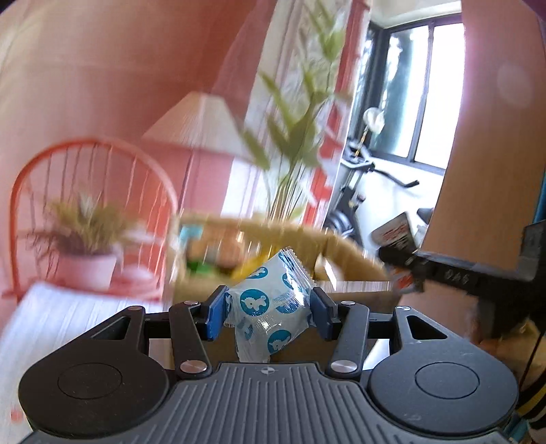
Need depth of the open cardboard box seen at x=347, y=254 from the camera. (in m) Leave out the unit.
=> 0.417
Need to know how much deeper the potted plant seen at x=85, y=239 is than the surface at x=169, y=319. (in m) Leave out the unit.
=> 0.352
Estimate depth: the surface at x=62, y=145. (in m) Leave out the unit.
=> 0.344
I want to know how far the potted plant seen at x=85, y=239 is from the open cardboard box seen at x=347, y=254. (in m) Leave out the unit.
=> 0.523
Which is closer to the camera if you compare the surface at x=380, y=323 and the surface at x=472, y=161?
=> surface at x=380, y=323
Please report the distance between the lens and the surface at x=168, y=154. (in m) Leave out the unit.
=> 0.488
